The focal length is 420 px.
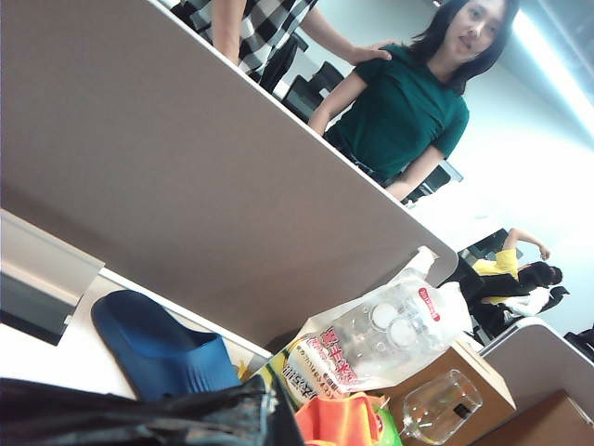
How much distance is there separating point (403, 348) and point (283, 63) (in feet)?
7.663

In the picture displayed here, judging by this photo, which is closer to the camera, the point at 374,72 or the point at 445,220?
the point at 374,72

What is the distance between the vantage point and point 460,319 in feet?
1.940

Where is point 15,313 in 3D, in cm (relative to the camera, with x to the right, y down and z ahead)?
(-31.1, 10.0, 45.9)

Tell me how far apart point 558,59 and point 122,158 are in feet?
15.326

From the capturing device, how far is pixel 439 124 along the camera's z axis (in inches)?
52.53

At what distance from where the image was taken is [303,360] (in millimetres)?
562

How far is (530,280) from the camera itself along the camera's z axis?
3281 millimetres

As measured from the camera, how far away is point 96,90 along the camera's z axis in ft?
1.508

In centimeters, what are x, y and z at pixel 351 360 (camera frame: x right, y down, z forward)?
(6.7, 19.1, 58.2)

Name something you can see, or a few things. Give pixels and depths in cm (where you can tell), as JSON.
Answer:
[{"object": "bag", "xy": [140, 414]}, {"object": "dark blue slipper", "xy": [162, 354], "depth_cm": 50.6}, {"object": "grey-brown partition", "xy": [186, 177], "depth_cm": 52.1}]

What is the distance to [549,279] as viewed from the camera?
10.873ft

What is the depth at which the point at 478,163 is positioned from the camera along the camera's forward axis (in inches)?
182.60

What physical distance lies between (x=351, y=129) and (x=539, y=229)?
402.0 cm

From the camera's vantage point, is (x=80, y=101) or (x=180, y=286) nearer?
(x=80, y=101)

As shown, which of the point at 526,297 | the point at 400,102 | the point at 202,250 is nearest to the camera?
the point at 202,250

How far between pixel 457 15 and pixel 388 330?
42.14 inches

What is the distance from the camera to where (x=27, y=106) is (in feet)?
1.512
